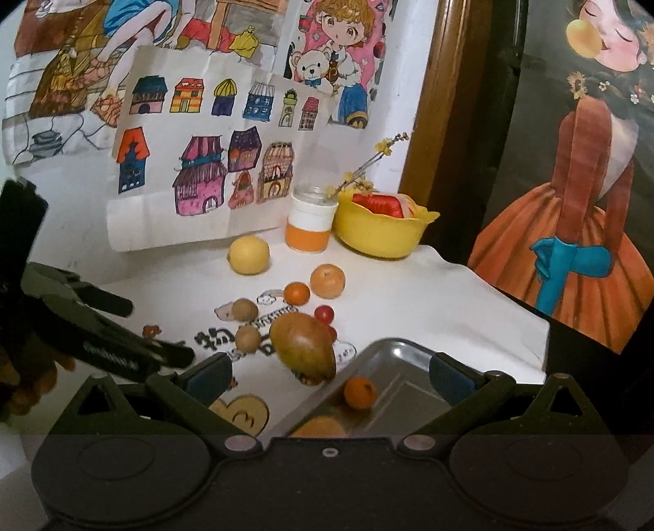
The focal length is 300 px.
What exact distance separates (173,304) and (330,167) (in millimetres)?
399

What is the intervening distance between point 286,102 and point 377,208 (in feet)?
0.82

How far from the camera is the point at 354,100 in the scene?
0.53m

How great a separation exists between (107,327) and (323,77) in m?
0.50

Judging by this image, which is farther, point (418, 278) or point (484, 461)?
point (418, 278)

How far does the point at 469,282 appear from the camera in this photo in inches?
22.28

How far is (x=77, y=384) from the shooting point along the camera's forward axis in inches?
7.62

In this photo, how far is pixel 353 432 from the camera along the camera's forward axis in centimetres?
23.5

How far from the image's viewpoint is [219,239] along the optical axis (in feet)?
1.48

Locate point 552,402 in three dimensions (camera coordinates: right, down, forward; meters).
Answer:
(0.061, 0.033, 0.063)

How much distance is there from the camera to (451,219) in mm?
832

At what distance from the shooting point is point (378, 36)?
0.48 meters

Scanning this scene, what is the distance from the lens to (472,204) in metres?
0.78

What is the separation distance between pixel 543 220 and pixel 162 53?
883mm

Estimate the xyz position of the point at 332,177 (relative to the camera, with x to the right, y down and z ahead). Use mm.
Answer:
(6, -210, 598)

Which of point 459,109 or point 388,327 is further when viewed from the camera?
point 459,109

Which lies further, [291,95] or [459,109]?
[459,109]
